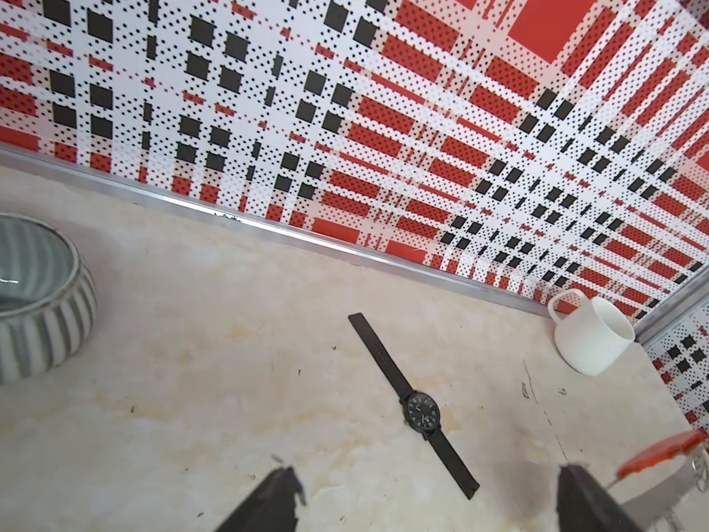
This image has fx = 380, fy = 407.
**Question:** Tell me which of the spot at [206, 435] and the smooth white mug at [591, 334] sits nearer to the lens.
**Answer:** the spot at [206, 435]

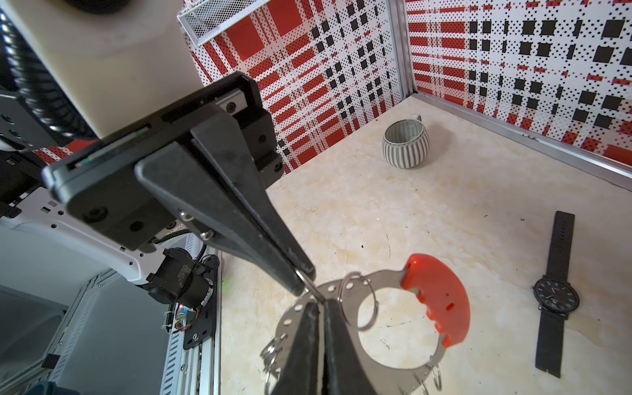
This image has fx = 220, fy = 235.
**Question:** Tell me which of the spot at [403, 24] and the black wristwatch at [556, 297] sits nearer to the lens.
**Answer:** the black wristwatch at [556, 297]

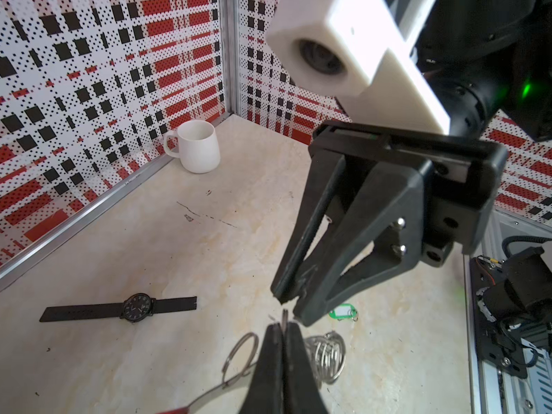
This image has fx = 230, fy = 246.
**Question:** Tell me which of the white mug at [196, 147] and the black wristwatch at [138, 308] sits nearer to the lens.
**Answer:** the black wristwatch

